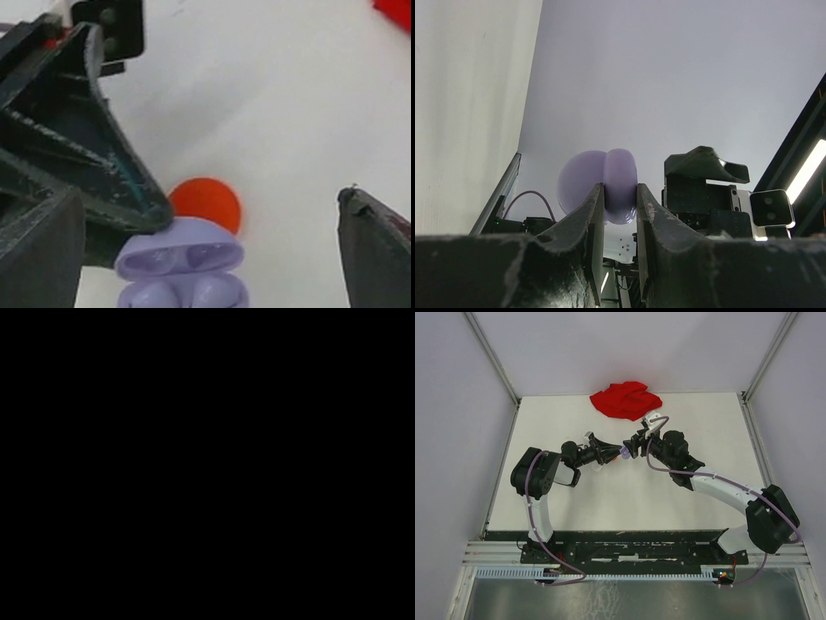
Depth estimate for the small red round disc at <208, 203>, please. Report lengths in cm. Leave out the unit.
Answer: 37.4
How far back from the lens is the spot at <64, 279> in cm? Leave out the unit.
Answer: 13.3
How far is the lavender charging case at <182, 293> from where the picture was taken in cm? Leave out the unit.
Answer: 21.6
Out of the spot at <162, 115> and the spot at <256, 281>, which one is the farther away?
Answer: spot at <162, 115>
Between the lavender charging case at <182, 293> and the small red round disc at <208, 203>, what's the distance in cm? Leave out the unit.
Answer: 15.9
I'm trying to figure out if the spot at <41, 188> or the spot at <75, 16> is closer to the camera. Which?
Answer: spot at <41, 188>
